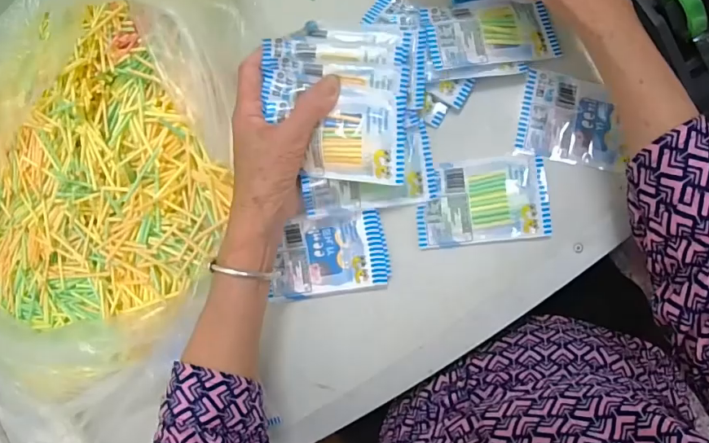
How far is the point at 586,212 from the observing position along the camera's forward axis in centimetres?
35.7

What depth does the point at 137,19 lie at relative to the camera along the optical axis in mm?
417

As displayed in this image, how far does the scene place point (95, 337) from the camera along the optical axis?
1.431ft

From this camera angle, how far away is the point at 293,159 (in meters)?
0.356

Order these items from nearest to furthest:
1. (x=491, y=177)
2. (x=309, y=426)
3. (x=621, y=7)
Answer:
1. (x=621, y=7)
2. (x=491, y=177)
3. (x=309, y=426)

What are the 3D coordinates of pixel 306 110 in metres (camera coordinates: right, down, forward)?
(-0.035, -0.080, 0.356)

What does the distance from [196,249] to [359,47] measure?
231mm

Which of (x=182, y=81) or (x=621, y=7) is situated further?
(x=182, y=81)

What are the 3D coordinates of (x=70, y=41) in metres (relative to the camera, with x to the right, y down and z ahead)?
(-0.292, -0.183, 0.429)

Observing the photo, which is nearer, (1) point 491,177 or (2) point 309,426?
(1) point 491,177

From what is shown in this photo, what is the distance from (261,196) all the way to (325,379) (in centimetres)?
17.6

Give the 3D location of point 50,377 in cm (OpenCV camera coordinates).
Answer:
(-32.1, 16.4, 43.7)

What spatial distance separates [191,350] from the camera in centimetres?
35.0

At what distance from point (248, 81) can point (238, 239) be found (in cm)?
11.8

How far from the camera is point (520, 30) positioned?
14.21 inches

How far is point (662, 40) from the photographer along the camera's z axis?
0.283 m

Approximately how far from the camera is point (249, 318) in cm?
36.3

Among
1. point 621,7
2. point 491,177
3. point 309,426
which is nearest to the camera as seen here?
point 621,7

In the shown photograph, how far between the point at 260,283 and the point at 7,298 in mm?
348

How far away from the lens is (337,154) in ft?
1.207

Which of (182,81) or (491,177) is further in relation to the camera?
(182,81)

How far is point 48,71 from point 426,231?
40.5cm

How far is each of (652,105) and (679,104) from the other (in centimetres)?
1.9
